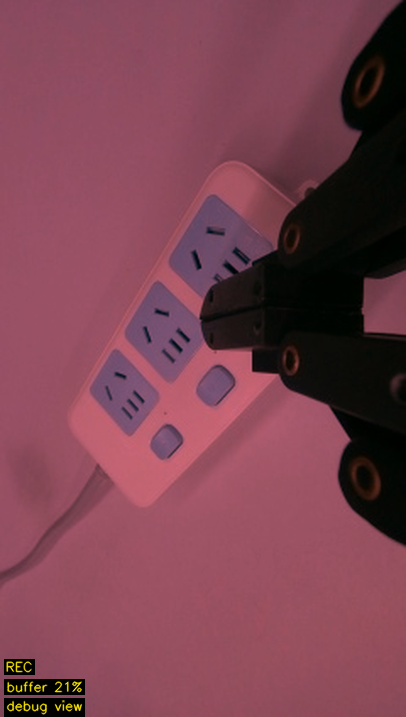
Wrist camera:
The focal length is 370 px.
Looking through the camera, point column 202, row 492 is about 21.0 cm away.
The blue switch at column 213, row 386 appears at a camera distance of 15.6 cm.
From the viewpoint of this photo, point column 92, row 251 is 20.9 cm away.
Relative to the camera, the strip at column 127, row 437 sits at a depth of 18.9 cm.
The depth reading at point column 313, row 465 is 17.4 cm.
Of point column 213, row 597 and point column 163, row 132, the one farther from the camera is point column 213, row 597.
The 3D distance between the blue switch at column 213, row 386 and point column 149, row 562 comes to 16.0 cm.
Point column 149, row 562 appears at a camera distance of 24.7 cm.
